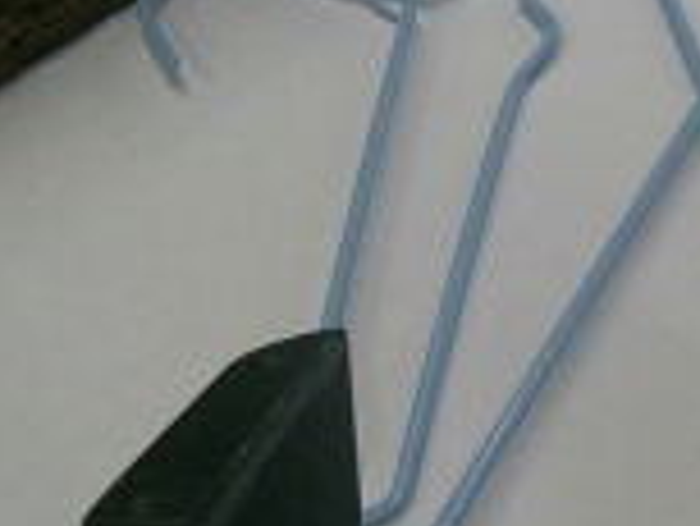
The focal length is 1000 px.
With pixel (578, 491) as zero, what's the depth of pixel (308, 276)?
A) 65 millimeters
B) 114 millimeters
A
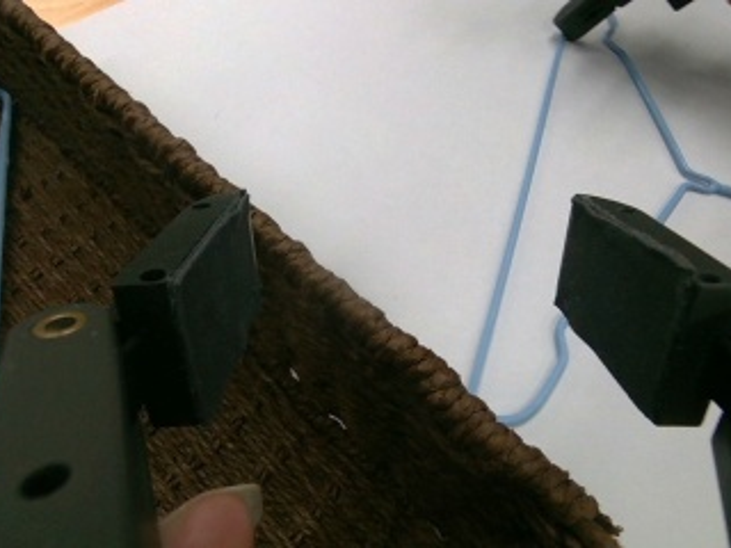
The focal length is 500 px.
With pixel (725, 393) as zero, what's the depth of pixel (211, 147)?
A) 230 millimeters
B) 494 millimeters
A
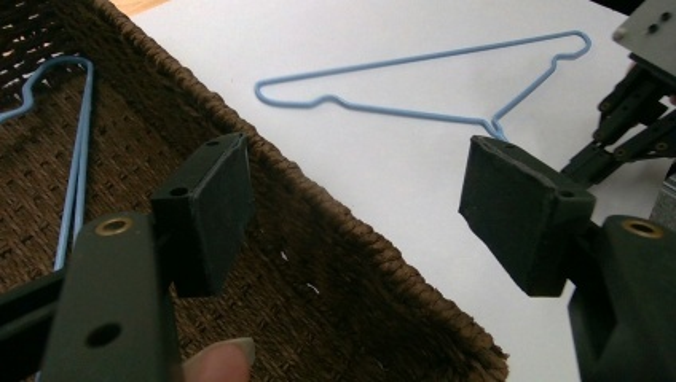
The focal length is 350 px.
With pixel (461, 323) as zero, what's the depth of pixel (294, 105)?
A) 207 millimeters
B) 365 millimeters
A
